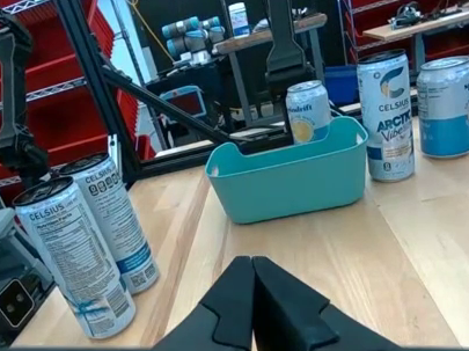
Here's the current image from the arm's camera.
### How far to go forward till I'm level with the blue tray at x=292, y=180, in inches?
13.3 in.

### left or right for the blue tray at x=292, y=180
Right.

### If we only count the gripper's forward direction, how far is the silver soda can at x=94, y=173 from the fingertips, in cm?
25.4 cm.

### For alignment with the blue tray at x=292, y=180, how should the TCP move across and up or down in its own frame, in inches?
Right by 3.2 in, down by 3.0 in.

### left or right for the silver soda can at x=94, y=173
Left.

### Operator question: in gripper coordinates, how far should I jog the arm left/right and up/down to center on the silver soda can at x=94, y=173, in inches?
Left by 5.0 in, down by 1.7 in.

